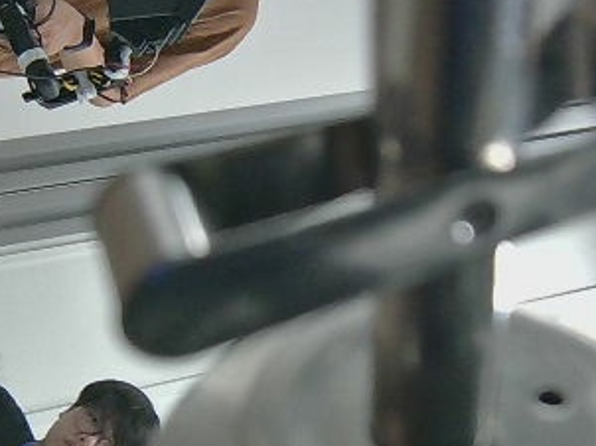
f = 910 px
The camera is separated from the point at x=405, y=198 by 0.125 m.
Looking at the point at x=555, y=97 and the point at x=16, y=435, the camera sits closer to the point at x=555, y=97.
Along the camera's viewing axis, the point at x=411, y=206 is 0.124 m out.
